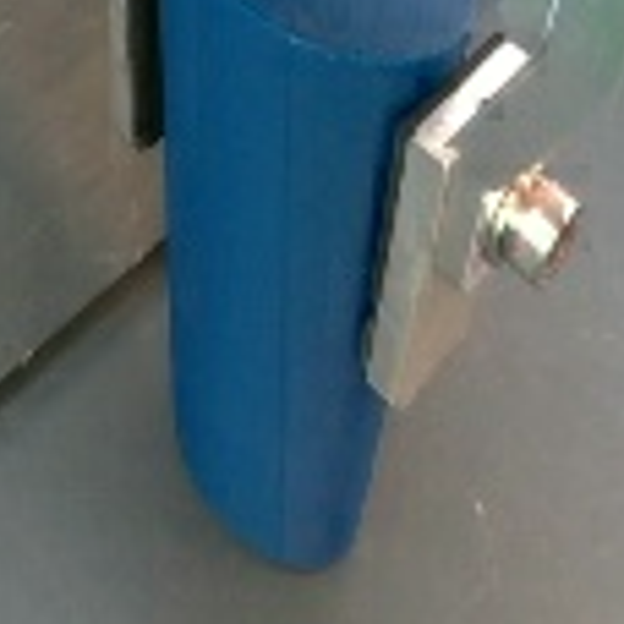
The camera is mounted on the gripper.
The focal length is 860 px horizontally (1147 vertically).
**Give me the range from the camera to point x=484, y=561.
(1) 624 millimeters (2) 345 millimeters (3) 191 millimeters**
3

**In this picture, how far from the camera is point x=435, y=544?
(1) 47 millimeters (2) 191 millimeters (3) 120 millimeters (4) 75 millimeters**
2

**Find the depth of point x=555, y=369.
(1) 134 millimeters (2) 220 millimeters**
2

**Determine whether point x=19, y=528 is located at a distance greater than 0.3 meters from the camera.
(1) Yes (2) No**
2

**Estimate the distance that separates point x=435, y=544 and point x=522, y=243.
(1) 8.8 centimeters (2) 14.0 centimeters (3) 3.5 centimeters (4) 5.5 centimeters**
1

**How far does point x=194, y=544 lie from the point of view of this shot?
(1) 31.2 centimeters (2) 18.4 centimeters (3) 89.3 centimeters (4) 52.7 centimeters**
2

